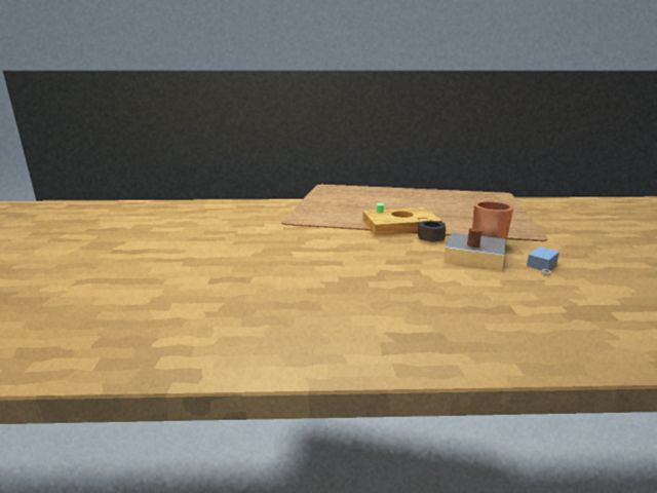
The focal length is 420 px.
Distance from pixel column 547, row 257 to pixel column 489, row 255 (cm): 7.2
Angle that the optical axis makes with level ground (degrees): 21
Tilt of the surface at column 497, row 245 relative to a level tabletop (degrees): 0
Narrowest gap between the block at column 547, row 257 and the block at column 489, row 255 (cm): 2.8
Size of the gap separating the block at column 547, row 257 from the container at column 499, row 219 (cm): 4.8
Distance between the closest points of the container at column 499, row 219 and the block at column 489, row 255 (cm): 0.9
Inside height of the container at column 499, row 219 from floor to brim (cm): 4.8
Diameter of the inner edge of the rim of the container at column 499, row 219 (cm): 4.4
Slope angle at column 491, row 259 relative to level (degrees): 89
